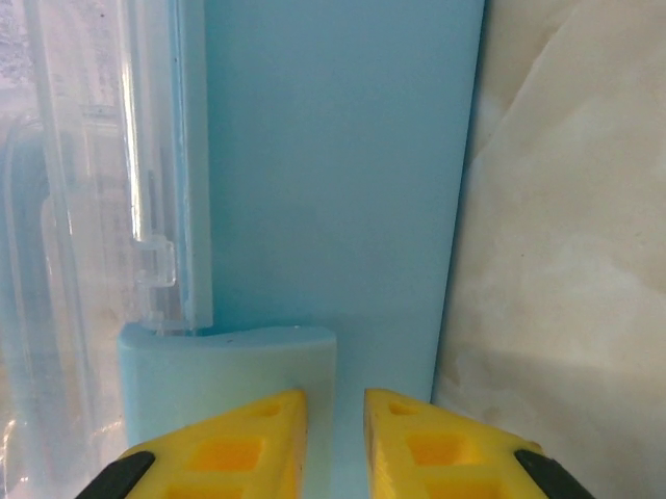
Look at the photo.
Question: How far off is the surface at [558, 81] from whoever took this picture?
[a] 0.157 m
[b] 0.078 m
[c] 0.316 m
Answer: b

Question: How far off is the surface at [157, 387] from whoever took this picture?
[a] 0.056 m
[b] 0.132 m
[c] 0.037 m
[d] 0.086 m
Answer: d

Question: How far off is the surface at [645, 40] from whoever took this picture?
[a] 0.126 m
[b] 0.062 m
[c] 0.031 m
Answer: b

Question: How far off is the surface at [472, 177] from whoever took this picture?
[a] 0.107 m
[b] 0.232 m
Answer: a

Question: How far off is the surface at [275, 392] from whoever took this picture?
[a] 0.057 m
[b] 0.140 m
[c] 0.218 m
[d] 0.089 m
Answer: d

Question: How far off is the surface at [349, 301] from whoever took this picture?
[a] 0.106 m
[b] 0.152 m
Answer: a

